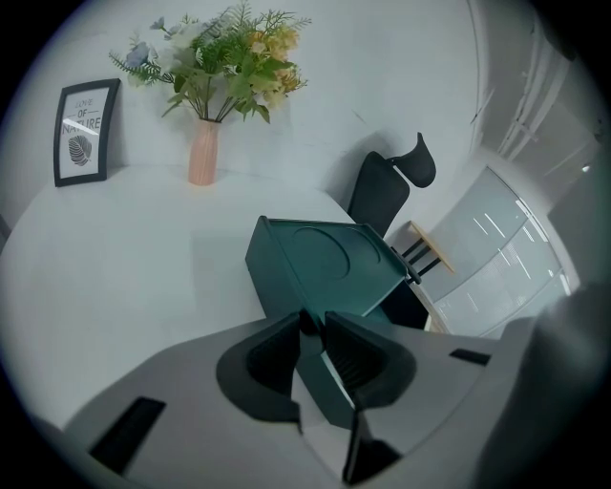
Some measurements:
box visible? yes
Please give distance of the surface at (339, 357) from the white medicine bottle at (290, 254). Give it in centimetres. The camera can't see the white medicine bottle from here.
